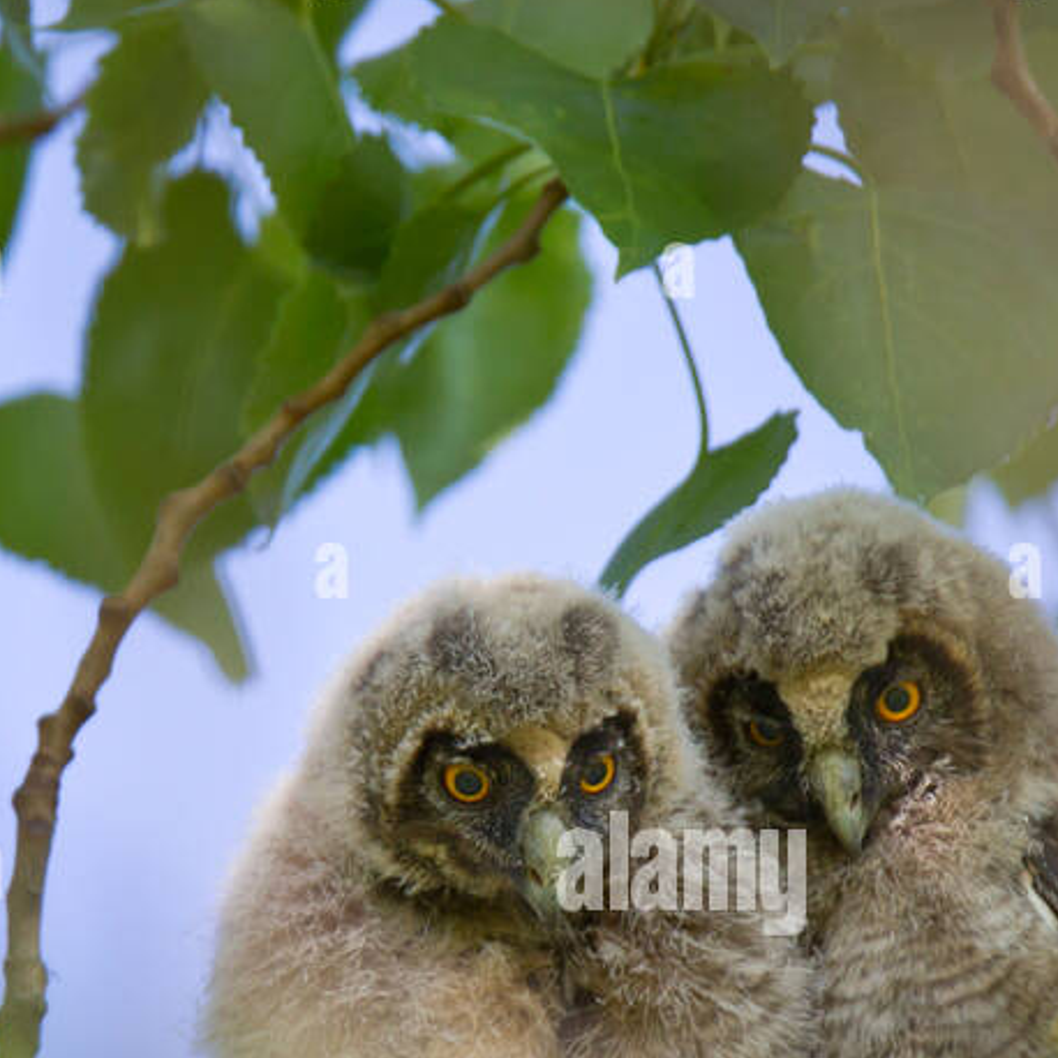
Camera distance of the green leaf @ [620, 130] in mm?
Roughly 628 millimetres.
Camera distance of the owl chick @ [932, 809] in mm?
Roughly 793 millimetres.
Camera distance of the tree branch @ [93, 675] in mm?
Roughly 643 millimetres.
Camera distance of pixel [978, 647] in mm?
Roughly 809 millimetres.
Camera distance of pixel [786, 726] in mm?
Roughly 810 millimetres.
